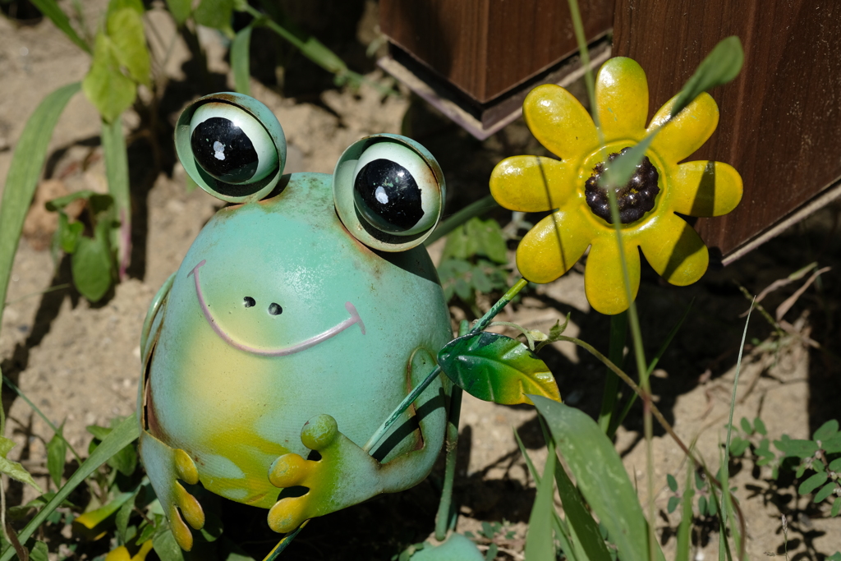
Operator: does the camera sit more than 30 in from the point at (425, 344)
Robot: Nope
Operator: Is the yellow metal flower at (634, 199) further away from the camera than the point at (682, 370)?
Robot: Nope
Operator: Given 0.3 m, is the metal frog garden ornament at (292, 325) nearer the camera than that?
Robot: Nope
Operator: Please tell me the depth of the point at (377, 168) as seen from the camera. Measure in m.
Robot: The point at (377, 168) sits about 0.437 m away.
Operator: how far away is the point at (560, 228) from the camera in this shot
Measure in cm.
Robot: It's about 46.3 cm away.
